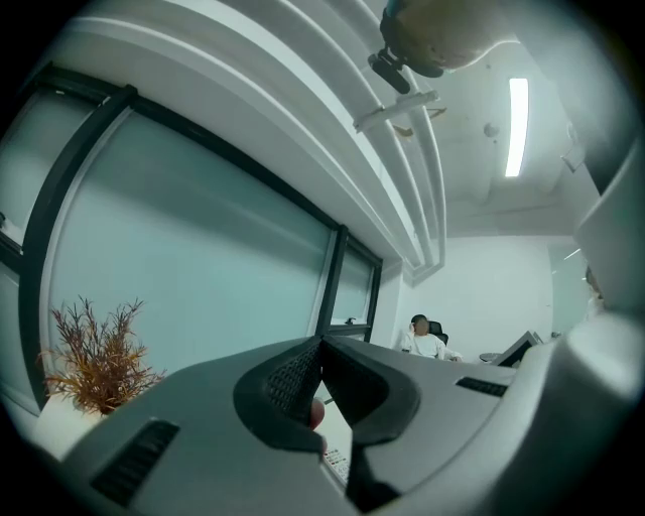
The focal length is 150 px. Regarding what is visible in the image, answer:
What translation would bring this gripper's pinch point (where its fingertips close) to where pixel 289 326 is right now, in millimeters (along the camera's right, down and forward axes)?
(-222, 398, 870)

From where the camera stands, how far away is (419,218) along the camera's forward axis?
1237mm

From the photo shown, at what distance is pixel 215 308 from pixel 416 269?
2.82 metres

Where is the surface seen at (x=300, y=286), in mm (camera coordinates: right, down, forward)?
(-144, 190, 1062)

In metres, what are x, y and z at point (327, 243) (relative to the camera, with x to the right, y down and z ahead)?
(0.050, -0.141, 1.272)

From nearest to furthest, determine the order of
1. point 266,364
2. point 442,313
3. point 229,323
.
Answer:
point 266,364 < point 229,323 < point 442,313

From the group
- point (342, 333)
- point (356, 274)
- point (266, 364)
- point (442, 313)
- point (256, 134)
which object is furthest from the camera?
point (442, 313)

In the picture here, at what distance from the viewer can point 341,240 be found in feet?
4.12

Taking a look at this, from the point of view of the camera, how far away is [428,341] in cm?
144.2

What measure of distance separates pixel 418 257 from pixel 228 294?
94.81 inches

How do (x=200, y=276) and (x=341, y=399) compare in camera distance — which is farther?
(x=200, y=276)

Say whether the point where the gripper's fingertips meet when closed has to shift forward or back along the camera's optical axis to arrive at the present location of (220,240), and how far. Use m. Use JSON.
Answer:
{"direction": "forward", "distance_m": 0.568}

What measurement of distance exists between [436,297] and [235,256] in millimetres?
2750

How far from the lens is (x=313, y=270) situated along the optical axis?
1.16 metres

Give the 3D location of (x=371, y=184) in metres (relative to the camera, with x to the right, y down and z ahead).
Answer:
(0.376, -0.563, 1.039)

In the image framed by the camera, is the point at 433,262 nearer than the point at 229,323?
No

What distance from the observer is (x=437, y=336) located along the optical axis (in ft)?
4.97

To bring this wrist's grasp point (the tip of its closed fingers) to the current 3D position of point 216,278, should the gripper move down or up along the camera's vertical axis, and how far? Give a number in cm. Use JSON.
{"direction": "down", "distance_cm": 3.8}

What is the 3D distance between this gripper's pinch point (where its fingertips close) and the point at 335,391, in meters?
0.05

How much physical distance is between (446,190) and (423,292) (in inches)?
72.08

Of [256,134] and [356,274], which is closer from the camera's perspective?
[256,134]

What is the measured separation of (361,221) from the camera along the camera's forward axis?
1151mm

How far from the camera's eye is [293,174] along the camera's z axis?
80.3 centimetres

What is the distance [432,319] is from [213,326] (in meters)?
2.75

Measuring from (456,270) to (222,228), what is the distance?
3025 millimetres

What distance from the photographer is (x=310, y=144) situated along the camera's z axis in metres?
0.65

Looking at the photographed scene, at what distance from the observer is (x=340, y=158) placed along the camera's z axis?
2.824 ft
